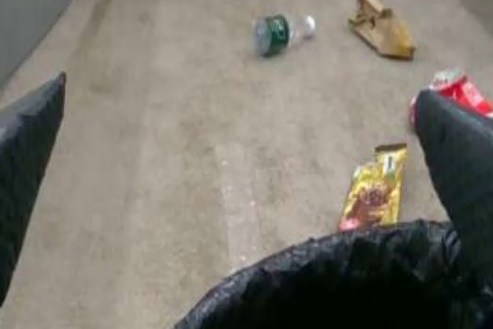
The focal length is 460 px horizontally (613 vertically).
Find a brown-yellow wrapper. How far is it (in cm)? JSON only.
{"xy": [375, 189], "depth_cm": 68.2}
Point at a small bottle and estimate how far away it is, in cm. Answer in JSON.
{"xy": [279, 32], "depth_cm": 101.0}
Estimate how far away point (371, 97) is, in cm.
88.9
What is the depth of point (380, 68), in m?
0.965
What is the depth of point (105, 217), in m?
0.691
